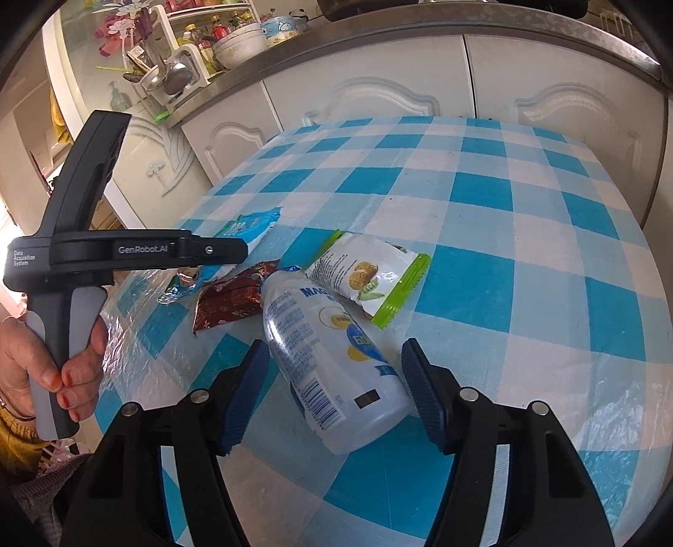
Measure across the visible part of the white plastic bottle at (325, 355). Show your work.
Actual size ≈ 3.7 cm
Endpoints: (290, 384), (360, 328)
Size in the image = √((360 - 290)² + (384 - 328)²) = 90 px
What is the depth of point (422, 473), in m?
0.086
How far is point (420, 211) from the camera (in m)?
0.200
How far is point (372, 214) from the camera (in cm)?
21.3
